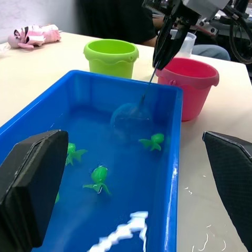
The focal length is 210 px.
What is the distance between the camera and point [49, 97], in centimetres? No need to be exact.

Roughly 29cm.

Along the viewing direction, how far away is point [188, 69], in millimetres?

Roughly 412mm.

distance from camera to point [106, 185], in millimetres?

Roughly 244mm.

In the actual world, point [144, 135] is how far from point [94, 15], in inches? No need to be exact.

Roughly 32in.

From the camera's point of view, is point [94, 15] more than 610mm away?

Yes.

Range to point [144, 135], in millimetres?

Roughly 324mm.

